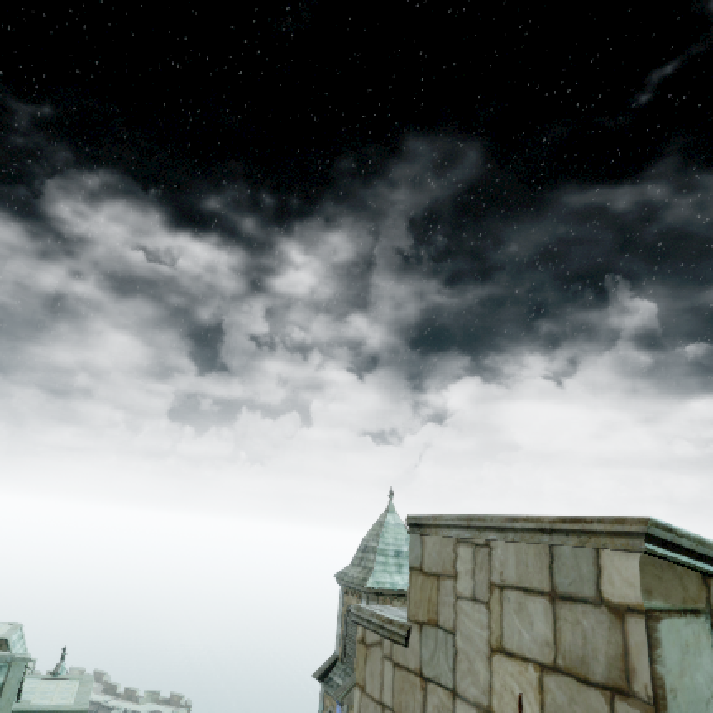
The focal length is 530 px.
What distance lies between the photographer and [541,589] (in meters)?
3.13

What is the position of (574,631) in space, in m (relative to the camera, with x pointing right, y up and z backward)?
(1.12, -1.44, -2.87)

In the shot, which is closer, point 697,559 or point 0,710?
point 697,559

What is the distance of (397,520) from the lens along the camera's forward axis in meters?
38.8

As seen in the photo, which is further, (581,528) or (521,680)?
(521,680)

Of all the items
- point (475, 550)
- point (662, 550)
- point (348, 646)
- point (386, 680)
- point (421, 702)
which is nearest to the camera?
point (662, 550)

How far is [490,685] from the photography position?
3371 mm

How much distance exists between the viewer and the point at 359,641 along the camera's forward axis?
16.7 feet

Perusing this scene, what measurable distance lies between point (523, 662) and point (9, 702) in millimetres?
33421

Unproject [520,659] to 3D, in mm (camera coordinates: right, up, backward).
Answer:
(935, -1773, -3192)

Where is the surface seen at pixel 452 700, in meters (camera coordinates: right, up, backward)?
(0.63, -2.33, -3.68)

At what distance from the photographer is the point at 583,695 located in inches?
108

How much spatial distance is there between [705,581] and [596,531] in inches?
20.3

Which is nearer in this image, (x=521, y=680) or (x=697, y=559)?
(x=697, y=559)

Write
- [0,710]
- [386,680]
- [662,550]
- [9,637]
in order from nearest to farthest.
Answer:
1. [662,550]
2. [386,680]
3. [0,710]
4. [9,637]

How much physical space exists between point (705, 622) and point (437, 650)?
1.90 metres

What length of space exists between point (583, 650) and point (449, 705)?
53.4 inches

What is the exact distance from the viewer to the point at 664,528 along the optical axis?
2.59 m

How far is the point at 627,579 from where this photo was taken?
2.64 meters

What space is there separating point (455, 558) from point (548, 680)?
1.07m

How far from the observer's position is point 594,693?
8.83ft

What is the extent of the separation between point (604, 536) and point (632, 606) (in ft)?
1.05

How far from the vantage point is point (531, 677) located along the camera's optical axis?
10.1 feet
